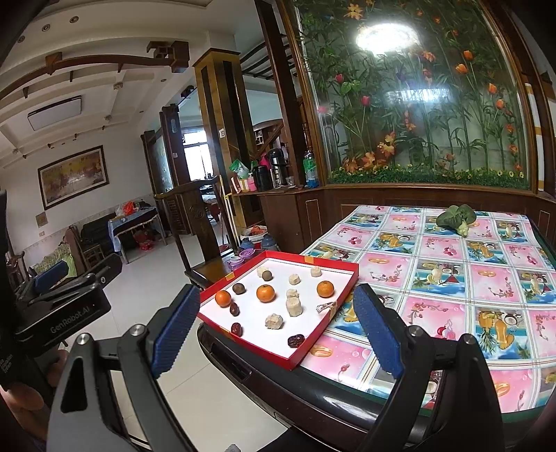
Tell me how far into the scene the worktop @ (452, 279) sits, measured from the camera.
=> 0.33 m
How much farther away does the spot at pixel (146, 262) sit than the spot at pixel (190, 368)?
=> 1.92 m
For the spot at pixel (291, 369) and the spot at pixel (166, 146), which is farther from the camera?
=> the spot at pixel (166, 146)
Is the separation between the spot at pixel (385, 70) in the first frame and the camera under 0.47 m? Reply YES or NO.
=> NO
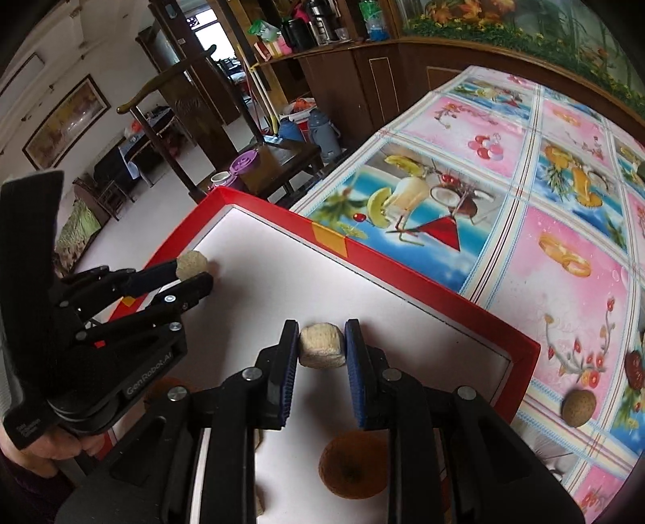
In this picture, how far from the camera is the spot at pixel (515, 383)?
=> 0.08 m
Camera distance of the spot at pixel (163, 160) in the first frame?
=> 4.13 m
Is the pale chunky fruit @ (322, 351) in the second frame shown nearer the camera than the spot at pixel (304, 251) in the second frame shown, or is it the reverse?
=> the pale chunky fruit @ (322, 351) in the second frame shown
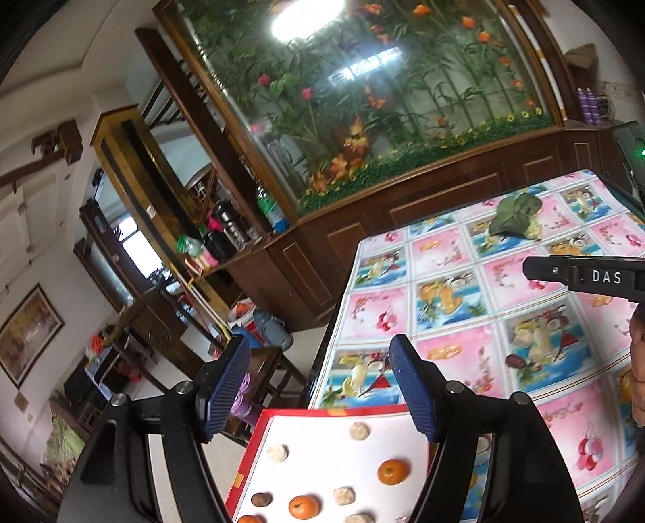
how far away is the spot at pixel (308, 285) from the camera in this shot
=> 1.69 m
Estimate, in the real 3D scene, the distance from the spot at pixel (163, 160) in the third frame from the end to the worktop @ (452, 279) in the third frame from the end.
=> 5.04 m
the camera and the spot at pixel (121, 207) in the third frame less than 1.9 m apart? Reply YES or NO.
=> NO
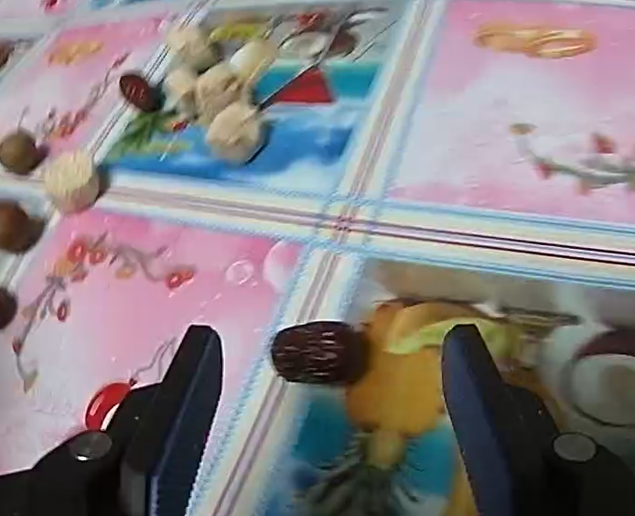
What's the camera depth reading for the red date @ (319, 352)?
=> 0.16 m
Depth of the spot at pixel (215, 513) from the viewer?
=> 0.15 m
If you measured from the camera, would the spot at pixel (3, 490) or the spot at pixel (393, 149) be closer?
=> the spot at pixel (3, 490)
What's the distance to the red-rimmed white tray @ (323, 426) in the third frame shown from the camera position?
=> 0.31 m
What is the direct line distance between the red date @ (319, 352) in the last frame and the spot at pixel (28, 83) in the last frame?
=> 0.31 m
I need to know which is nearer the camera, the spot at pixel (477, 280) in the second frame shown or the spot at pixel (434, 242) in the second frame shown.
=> the spot at pixel (477, 280) in the second frame shown
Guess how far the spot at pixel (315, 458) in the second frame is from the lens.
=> 0.10 m
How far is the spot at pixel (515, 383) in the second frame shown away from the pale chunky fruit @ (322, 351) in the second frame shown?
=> 0.09 m
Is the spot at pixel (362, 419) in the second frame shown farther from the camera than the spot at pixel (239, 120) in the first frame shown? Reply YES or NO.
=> NO
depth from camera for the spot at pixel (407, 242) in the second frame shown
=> 0.16 m
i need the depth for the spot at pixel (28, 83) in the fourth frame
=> 0.34 m
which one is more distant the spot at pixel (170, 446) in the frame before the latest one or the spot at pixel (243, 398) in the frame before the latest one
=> the spot at pixel (243, 398) in the frame before the latest one
